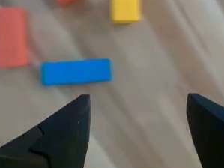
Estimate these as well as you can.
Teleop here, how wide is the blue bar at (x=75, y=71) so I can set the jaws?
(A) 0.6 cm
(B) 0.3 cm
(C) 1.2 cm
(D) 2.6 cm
D
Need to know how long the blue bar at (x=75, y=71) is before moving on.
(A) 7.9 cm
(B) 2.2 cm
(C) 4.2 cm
A
